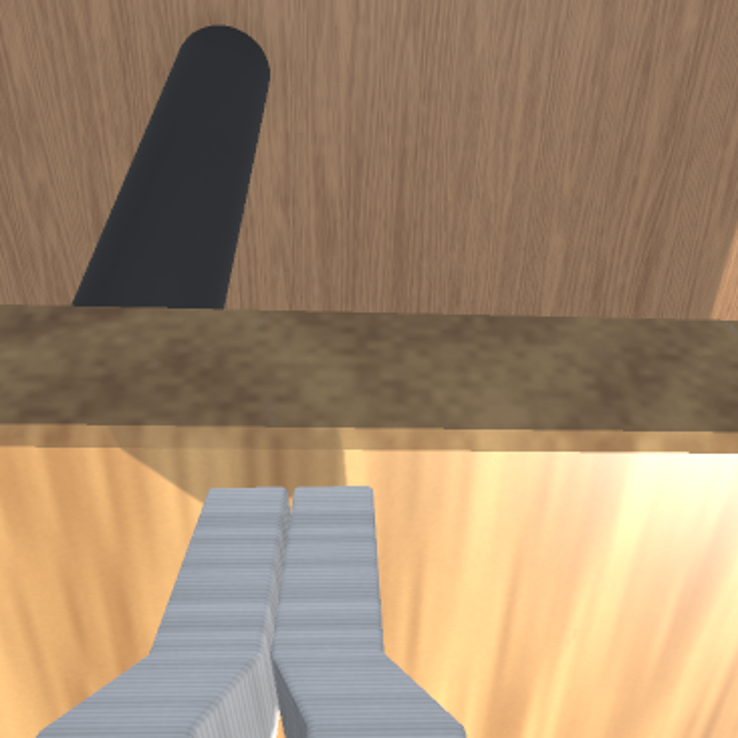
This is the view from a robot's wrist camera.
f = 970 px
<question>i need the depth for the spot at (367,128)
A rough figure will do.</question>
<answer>0.99 m.</answer>
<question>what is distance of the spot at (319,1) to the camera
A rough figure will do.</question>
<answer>0.92 m.</answer>
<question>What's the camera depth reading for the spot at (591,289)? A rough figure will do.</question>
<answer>1.11 m.</answer>
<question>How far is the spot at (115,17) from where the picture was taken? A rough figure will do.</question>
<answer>0.93 m.</answer>
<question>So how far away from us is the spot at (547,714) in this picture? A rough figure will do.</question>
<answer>0.16 m.</answer>
